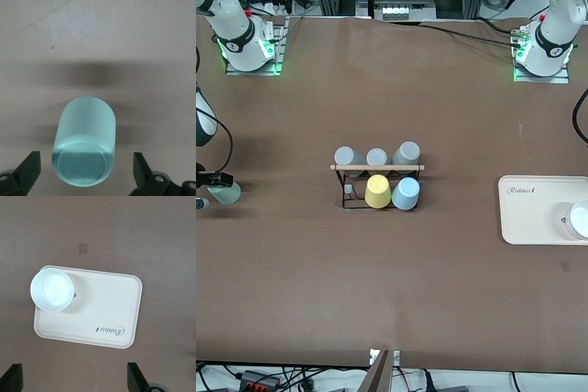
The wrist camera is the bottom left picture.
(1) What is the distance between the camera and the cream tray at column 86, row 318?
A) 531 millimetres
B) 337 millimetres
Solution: A
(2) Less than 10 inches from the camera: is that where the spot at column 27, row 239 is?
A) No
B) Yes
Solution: A
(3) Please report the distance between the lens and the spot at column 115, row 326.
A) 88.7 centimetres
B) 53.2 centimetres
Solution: B
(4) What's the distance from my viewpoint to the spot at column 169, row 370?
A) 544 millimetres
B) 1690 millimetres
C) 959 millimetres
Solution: A
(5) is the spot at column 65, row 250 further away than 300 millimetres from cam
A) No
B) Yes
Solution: B
